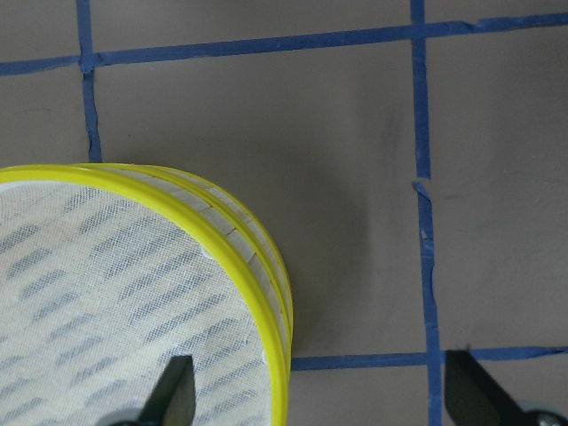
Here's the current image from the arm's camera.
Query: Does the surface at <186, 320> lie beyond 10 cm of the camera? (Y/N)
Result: Y
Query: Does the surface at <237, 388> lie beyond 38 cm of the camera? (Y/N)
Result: N
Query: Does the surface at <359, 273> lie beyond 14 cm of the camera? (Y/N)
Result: Y
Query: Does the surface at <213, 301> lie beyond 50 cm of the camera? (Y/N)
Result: N
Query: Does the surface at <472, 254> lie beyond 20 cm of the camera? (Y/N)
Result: Y
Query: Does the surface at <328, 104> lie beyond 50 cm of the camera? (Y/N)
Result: N
